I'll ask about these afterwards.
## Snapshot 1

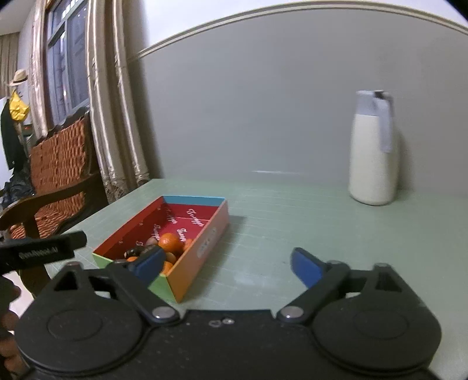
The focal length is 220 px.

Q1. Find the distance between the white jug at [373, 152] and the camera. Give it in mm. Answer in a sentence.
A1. The camera is 388 mm from the white jug at [373, 152].

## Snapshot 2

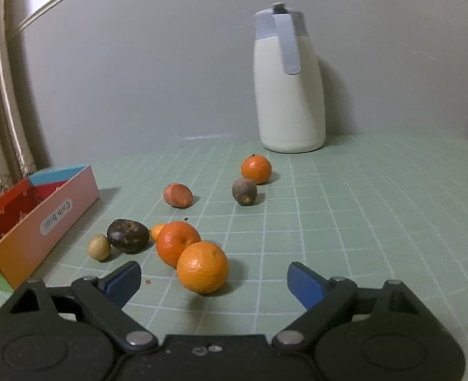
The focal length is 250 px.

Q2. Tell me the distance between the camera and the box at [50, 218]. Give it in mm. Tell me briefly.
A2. 258 mm from the camera.

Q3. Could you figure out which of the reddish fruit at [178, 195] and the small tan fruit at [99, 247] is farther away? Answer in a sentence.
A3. The reddish fruit is deeper.

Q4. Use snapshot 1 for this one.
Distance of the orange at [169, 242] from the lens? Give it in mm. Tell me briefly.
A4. Estimated at 359 mm.

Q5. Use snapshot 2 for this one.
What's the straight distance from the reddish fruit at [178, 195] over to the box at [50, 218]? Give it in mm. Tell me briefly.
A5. About 170 mm.

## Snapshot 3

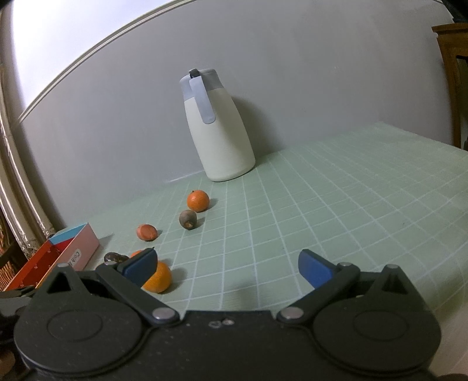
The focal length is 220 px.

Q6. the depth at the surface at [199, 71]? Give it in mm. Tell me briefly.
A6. Around 416 mm.

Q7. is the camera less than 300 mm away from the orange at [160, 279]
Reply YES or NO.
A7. YES

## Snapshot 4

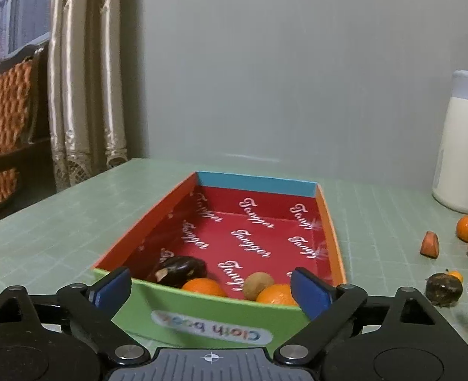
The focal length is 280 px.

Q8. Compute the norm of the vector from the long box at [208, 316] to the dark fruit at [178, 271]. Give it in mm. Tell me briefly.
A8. Just about 66 mm.

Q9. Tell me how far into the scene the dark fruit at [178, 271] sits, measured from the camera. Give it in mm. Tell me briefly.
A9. Looks like 211 mm.

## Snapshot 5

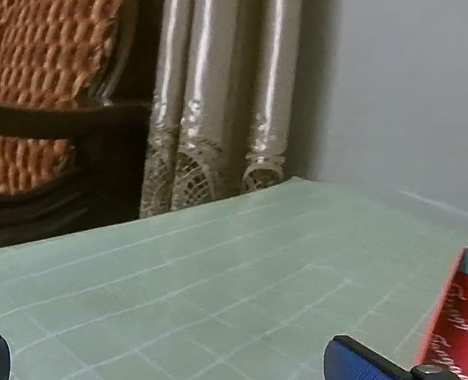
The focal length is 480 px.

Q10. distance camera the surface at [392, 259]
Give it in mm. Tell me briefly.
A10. 455 mm, roughly.

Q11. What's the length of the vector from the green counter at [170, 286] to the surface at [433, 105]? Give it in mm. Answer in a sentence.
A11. The distance is about 476 mm.

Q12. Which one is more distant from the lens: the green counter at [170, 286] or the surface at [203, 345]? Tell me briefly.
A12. The green counter at [170, 286].

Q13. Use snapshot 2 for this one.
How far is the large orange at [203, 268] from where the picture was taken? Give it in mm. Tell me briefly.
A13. About 171 mm.

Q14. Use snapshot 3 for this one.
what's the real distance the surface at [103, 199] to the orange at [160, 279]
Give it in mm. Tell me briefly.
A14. ~612 mm

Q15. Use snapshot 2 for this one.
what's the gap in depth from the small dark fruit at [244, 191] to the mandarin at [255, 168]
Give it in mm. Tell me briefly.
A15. 45 mm, approximately.

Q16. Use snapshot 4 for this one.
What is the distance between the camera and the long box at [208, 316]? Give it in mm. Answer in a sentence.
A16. The long box at [208, 316] sits about 153 mm away.

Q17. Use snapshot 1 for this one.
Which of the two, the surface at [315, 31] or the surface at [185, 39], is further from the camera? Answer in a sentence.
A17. The surface at [185, 39] is further away.

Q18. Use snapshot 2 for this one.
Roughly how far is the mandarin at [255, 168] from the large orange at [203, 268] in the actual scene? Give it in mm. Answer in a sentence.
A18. I'd say 191 mm.

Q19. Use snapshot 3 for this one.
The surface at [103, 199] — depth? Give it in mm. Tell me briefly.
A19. About 697 mm from the camera.

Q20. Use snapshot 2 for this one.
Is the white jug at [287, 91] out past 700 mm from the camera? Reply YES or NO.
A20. NO

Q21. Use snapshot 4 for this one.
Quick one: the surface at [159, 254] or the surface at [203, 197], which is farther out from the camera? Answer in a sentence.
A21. The surface at [203, 197] is the more distant one.

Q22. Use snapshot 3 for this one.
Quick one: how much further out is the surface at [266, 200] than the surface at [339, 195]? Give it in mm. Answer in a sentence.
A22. That's about 70 mm.

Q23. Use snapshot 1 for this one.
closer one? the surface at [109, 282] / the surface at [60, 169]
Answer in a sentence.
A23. The surface at [109, 282] is closer to the camera.

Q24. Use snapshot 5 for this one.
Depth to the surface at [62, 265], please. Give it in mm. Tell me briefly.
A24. Maybe 339 mm.

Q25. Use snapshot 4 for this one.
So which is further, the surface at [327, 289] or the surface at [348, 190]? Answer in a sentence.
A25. The surface at [348, 190] is deeper.

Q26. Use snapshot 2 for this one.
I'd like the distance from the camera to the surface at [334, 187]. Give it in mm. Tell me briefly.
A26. About 314 mm from the camera.

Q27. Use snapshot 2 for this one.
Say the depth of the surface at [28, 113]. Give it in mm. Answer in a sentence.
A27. That's 636 mm.

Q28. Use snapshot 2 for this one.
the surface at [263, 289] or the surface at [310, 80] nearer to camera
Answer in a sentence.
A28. Pretty sure it's the surface at [263, 289].

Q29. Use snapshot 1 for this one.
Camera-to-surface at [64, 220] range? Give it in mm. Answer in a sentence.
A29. It's roughly 775 mm from the lens.

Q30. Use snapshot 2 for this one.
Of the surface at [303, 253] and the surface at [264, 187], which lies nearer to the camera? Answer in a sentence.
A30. That's the surface at [303, 253].

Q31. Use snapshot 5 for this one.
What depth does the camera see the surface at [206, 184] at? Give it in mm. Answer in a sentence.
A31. It's roughly 708 mm from the lens.

